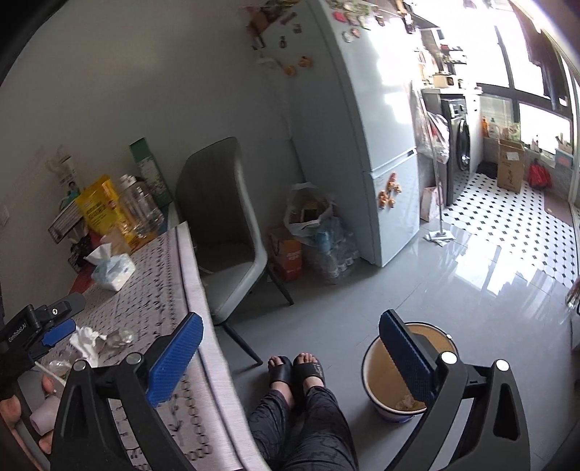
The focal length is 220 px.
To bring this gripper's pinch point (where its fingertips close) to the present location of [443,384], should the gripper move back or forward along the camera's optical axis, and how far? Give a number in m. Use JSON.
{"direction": "back", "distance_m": 0.079}

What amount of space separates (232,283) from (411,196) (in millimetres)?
1059

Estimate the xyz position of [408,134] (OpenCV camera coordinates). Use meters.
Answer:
(0.620, -0.598, 0.936)

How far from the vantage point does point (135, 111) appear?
28.81 inches

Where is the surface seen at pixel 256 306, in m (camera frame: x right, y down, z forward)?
(-0.197, 0.341, 1.269)

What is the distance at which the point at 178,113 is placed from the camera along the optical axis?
85.2 centimetres

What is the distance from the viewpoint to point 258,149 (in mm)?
1137

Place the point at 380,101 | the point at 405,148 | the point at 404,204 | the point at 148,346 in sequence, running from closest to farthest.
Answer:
the point at 148,346
the point at 380,101
the point at 405,148
the point at 404,204

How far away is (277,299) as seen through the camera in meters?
1.271

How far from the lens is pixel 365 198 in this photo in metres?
0.996

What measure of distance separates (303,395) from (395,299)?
646 mm

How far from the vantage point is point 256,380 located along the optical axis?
893 millimetres

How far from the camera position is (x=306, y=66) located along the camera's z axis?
72.4 cm

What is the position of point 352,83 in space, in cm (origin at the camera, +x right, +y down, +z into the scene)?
(24.0, -63.4, 65.7)

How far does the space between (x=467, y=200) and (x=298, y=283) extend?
1583mm

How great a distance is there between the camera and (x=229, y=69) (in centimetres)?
85.3

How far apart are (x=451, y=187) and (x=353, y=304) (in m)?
1.200

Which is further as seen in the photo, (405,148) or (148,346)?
(405,148)

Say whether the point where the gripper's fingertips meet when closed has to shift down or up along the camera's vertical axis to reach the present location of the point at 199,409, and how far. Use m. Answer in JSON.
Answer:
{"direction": "down", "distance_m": 0.131}

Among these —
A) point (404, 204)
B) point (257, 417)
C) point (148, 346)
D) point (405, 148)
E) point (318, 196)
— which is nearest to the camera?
point (148, 346)

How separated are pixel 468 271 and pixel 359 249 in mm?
693

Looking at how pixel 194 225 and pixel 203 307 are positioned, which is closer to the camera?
pixel 203 307

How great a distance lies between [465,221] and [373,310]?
1.027m

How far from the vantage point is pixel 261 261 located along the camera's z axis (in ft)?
2.972

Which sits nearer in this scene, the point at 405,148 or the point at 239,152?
the point at 239,152

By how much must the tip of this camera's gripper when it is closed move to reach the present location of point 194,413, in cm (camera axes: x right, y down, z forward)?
(-10.1, 13.6, 4.1)

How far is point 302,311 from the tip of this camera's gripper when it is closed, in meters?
1.065
